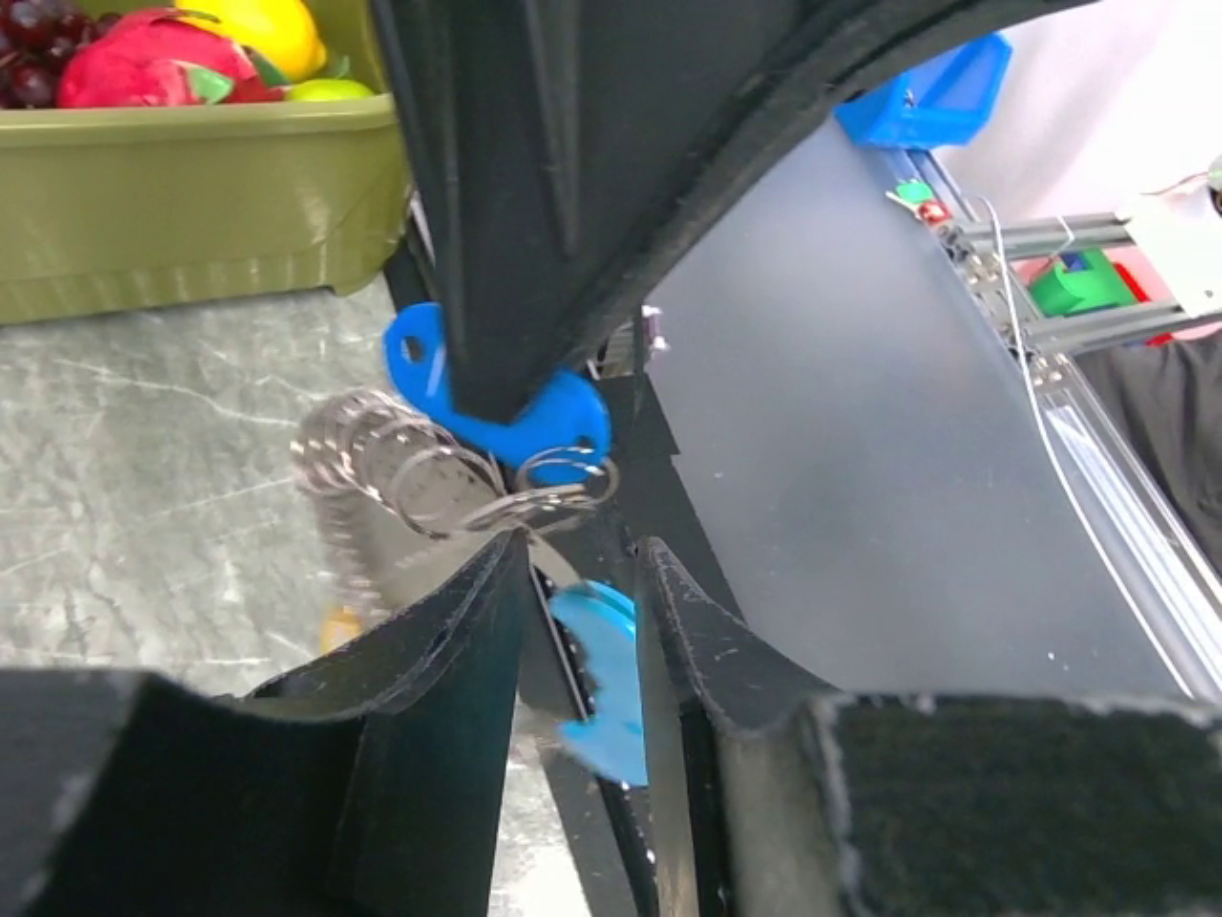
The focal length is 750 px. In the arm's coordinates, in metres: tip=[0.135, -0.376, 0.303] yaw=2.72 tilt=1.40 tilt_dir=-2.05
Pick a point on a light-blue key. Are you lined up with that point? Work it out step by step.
Light-blue key: at (606, 671)
Where the gripper would land, going straight down: (553, 589)
Offset right in the picture ≈ 0.015 m
Offset up in the picture ≈ -0.016 m
Picture right, in the arm's axes = (cos(yaw), sin(yaw)) = (cos(2.72), sin(2.72)) = (-0.912, 0.409)
Picture up, in the arm's axes = (-sin(yaw), cos(yaw)) = (-0.409, -0.912)
Move = offset right × picture right + offset up × picture up = 0.015 × (-0.912, 0.409) + (-0.016) × (-0.409, -0.912) = (-0.007, 0.021) m
New position = tip + move = (0.135, -0.376) + (-0.007, 0.021) = (0.128, -0.355) m
Distance to move = √((-0.007)² + 0.021²) = 0.022 m
Lined up (within 0.02 m)? 0.022 ≥ 0.02, so no
